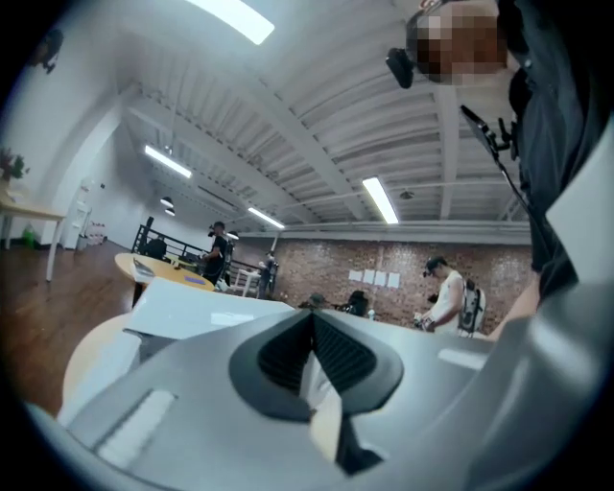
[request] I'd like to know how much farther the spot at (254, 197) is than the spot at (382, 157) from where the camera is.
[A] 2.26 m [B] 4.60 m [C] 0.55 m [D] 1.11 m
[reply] [A] 2.26 m
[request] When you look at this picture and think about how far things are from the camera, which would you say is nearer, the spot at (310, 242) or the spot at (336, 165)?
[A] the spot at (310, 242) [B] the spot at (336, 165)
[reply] [B] the spot at (336, 165)
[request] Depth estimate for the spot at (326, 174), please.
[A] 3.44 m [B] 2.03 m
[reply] [B] 2.03 m
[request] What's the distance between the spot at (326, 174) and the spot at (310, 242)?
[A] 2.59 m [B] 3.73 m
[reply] [A] 2.59 m
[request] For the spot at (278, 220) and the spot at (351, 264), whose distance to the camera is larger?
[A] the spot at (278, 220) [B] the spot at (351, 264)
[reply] [A] the spot at (278, 220)
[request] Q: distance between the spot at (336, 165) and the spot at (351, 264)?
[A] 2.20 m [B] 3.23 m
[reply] [A] 2.20 m
